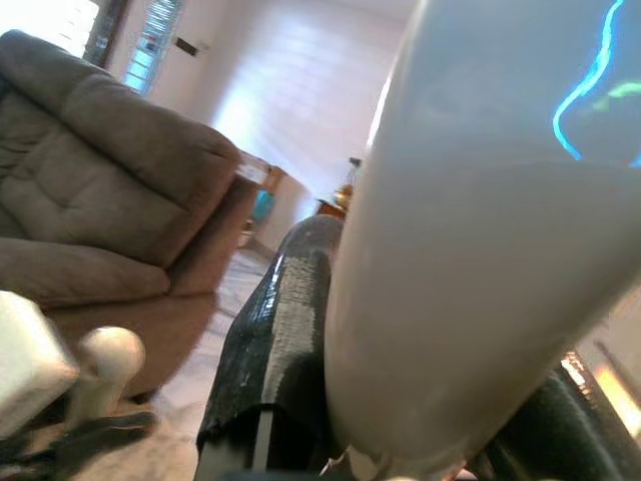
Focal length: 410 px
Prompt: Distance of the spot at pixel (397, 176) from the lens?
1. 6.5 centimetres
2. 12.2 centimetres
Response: 1.

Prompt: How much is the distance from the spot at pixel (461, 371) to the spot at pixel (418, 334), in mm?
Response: 9 millimetres

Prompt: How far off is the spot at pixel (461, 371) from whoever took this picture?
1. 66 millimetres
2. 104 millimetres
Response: 1.

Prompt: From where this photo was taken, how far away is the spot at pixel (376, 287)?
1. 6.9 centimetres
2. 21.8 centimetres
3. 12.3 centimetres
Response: 1.

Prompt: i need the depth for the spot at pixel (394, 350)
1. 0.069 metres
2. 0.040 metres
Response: 1.

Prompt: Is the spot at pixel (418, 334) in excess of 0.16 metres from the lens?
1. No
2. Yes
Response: 1.

